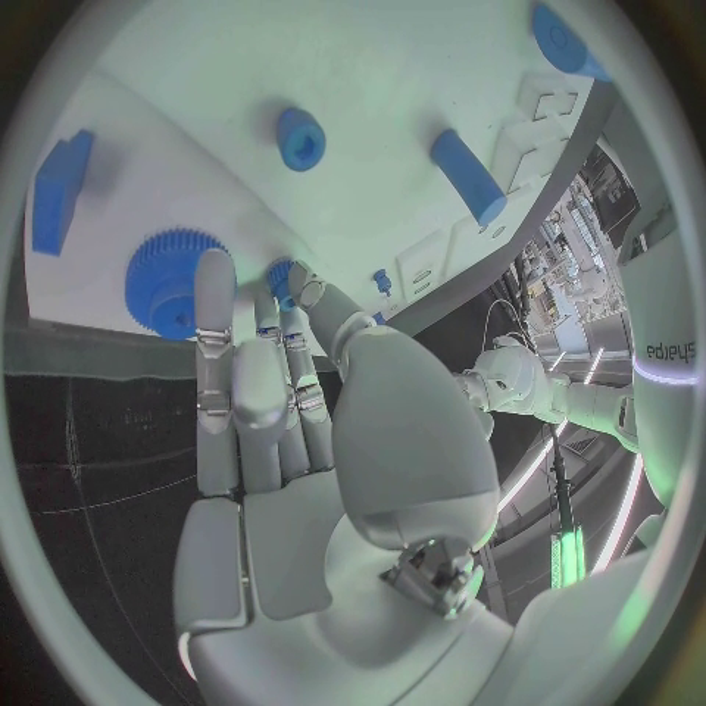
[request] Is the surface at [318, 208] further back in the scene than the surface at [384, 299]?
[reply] No
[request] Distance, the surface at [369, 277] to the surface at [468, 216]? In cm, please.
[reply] Roughly 11.1 cm
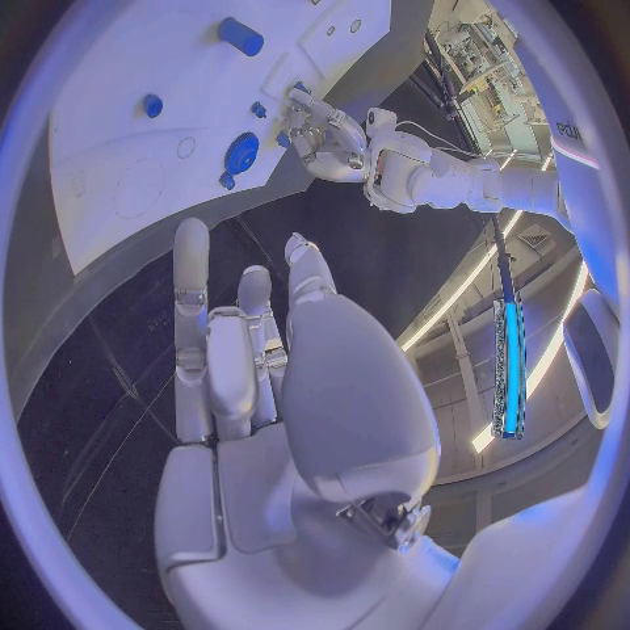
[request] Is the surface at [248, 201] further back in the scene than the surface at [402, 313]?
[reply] No
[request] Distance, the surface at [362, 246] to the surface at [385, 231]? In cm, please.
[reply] Roughly 17.0 cm
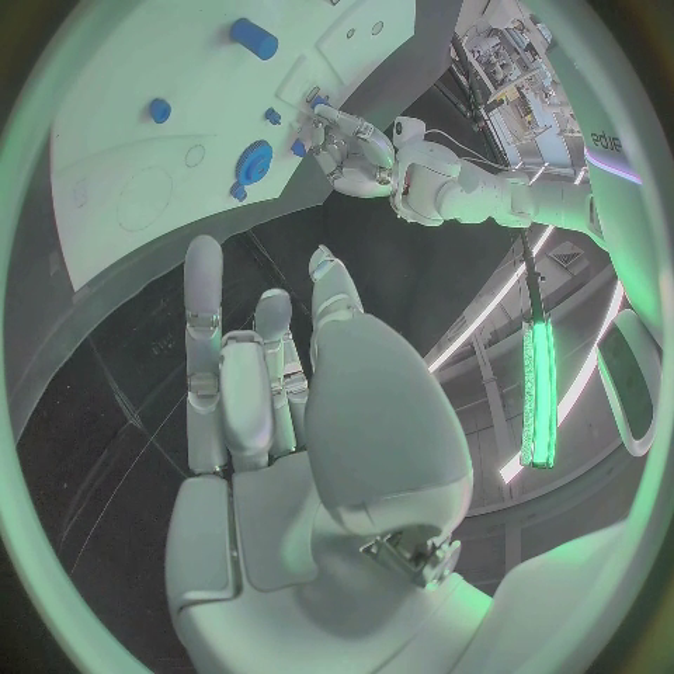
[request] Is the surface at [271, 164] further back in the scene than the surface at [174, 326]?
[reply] No
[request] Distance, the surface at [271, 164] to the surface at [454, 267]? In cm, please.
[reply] Roughly 126.4 cm
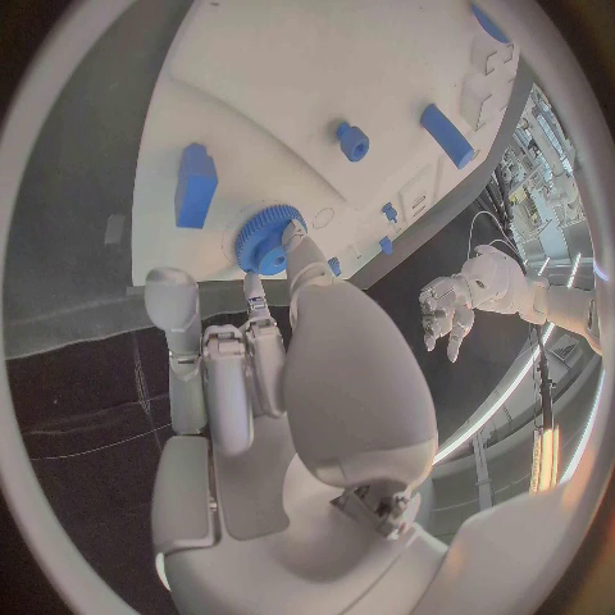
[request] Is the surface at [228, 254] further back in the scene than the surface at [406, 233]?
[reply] No
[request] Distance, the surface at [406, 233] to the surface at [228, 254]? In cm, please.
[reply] Roughly 37.5 cm
